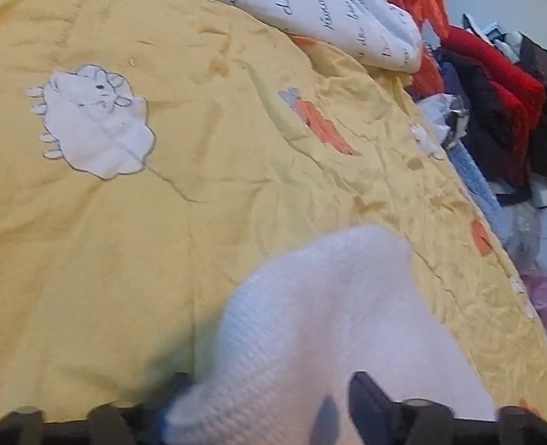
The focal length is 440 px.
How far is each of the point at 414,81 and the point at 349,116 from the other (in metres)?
0.499

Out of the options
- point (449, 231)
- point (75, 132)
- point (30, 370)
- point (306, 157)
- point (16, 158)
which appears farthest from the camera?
point (449, 231)

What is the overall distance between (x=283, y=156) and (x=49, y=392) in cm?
21.0

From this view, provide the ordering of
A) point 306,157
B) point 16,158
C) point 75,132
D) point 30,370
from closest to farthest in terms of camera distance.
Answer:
point 30,370, point 16,158, point 75,132, point 306,157

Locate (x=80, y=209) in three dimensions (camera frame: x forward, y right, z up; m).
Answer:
(0.155, -0.072, 0.006)

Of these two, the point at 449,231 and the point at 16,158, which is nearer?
the point at 16,158

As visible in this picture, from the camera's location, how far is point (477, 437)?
0.264 feet

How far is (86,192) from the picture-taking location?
161 mm

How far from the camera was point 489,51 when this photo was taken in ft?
5.204

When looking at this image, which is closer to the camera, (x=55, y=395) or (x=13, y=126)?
(x=55, y=395)

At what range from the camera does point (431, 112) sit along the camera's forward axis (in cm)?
82.1

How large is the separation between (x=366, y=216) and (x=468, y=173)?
27.83 inches

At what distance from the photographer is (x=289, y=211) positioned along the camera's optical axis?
0.254m

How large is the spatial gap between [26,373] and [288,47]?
15.18 inches

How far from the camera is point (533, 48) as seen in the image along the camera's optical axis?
1640 mm

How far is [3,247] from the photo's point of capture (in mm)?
123

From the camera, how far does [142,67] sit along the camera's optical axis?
0.745ft

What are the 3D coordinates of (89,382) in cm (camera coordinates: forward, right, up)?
(12.3, -5.8, -4.9)

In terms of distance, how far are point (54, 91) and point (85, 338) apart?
112 mm

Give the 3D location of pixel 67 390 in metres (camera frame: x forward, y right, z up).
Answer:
(0.116, -0.063, -0.049)

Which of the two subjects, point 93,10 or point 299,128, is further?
point 299,128

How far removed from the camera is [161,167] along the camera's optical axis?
0.200m

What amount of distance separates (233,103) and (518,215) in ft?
6.004
